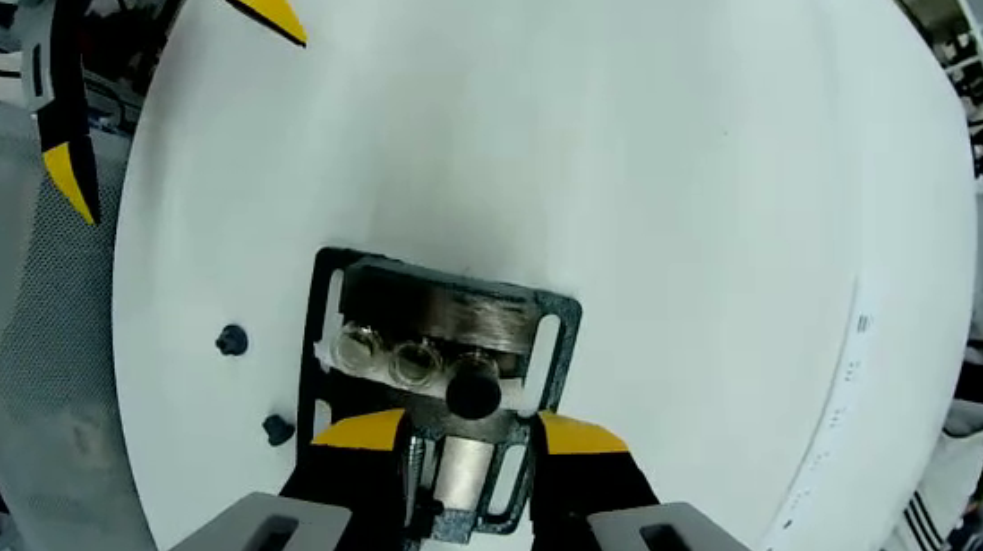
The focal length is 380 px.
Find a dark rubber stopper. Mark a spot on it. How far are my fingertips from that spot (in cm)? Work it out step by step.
Where the fingertips would meet: pixel (471, 407), depth ≈ 12.5 cm
Dark rubber stopper: pixel (471, 390), depth ≈ 12.2 cm
Ahead = object depth − fingertip depth = 12.2 − 12.5 = -0.3 cm
Right of the fingertips ≈ 0.0 cm
Down from the fingertips ≈ -0.8 cm
Total distance = √(ahead² + right² + down²) = √((-0.3)² + 0.0² + (-0.8)²) = 0.9 cm
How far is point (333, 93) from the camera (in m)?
0.192
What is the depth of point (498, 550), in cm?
18.4
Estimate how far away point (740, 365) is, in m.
0.181
